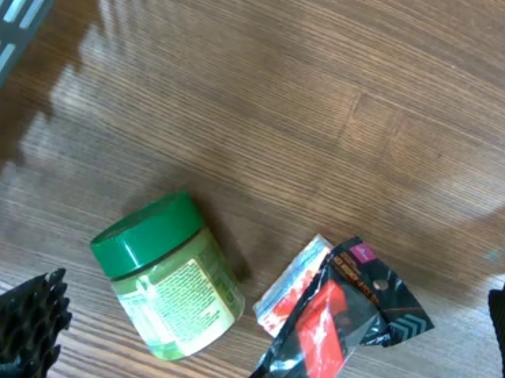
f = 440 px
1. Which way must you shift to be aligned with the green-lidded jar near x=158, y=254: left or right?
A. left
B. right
A
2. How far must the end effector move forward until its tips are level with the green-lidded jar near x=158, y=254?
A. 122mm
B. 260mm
A
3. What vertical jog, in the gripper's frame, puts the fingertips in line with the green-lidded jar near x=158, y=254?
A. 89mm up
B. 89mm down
B
